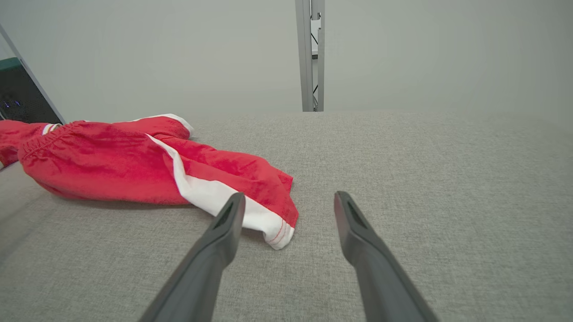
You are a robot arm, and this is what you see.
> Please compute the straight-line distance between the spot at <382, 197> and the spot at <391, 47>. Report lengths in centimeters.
53.5
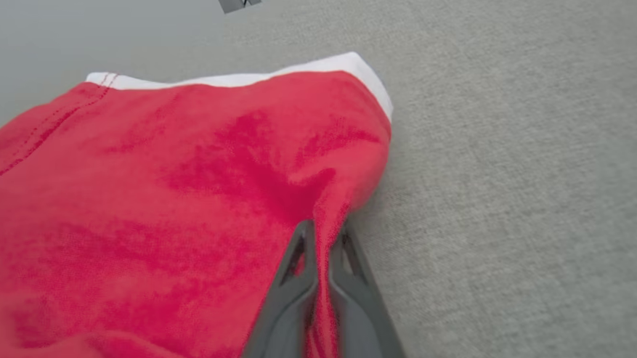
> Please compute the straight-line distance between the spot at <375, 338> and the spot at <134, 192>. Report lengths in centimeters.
11.3
